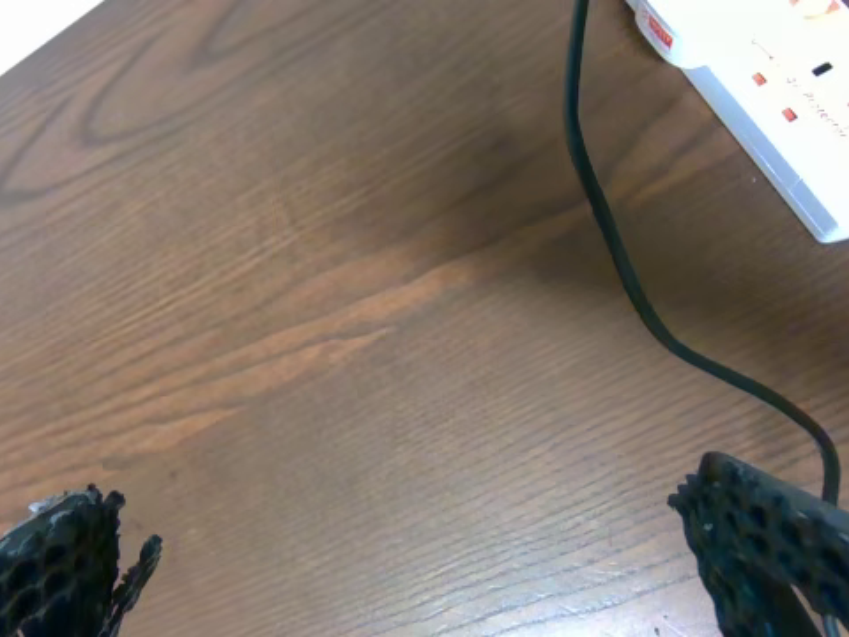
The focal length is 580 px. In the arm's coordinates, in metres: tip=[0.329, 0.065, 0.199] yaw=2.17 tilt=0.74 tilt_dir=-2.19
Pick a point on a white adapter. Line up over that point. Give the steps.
White adapter: at (839, 124)
Where the gripper would land: (507, 488)
Offset right in the image ~ 0.153 m
Offset up in the image ~ 0.155 m
Image right, in the arm's axes = (cos(yaw), sin(yaw)) = (cos(2.17), sin(2.17)) = (-0.564, 0.826)
Image up, in the arm's axes = (-sin(yaw), cos(yaw)) = (-0.826, -0.564)
Move = offset right * image right + offset up * image up = 0.153 * (-0.564, 0.826) + 0.155 * (-0.826, -0.564) = (-0.214, 0.039) m
New position = tip + move = (0.329, 0.065) + (-0.214, 0.039) = (0.115, 0.104) m
Length of the move = sqrt((-0.214)**2 + 0.039**2) = 0.218 m
Lined up before moving (within 0.02 m)? 0.218 >= 0.02, so no
